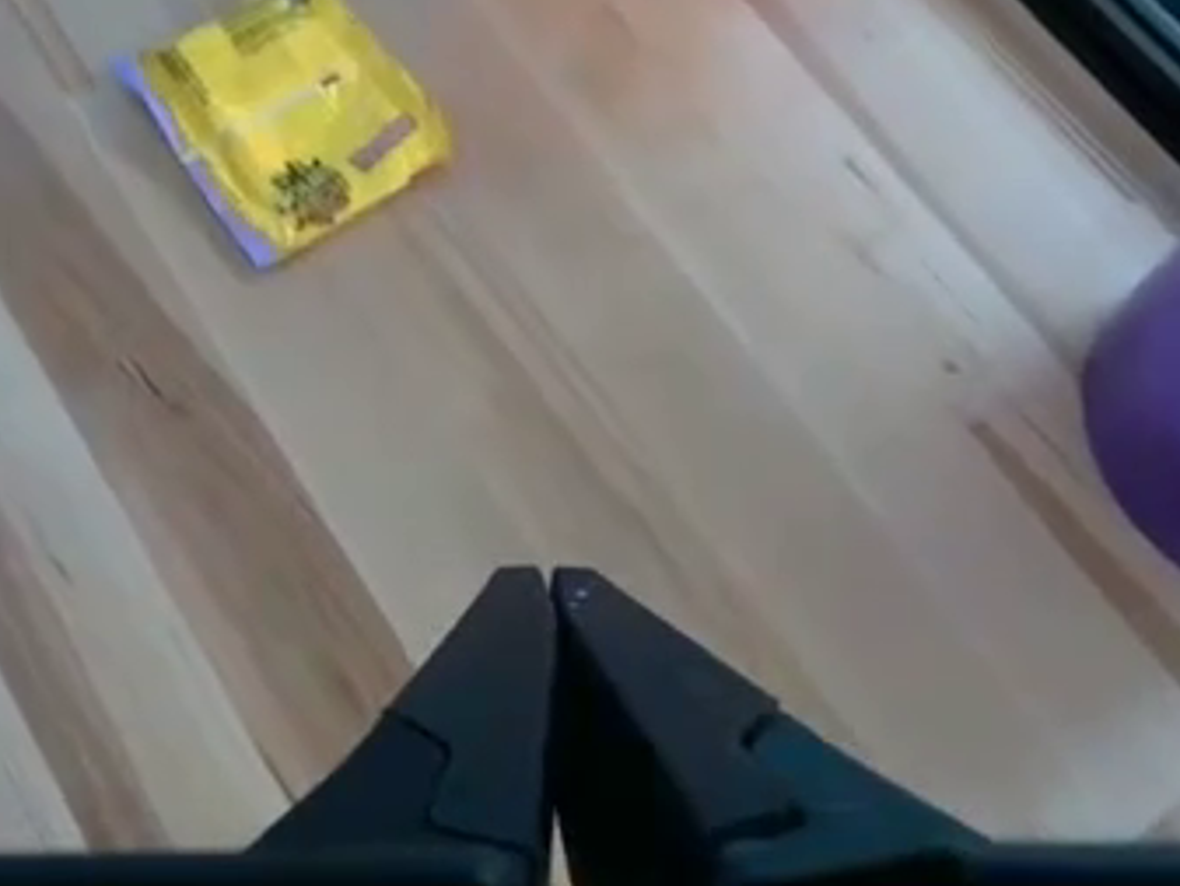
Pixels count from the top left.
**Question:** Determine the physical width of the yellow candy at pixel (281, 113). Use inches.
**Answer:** 2.9 inches.

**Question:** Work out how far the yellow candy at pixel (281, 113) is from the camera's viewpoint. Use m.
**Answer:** 0.341 meters.

